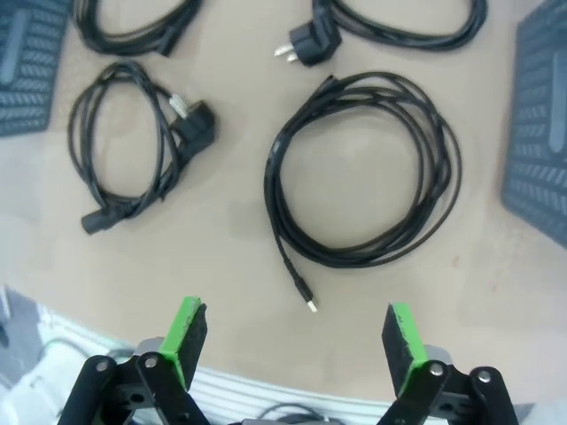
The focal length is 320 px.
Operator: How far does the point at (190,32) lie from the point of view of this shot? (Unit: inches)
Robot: It's roughly 10.5 inches from the lens.
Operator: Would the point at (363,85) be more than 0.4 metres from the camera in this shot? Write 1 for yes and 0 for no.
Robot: 0
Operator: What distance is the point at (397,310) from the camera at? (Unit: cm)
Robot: Maybe 11.5 centimetres.
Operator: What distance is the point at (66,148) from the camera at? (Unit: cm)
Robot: That's 31.6 centimetres.
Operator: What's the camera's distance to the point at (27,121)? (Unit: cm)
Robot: 27.0 centimetres or so.
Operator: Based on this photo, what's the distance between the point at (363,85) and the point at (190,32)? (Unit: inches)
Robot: It's about 6.8 inches.
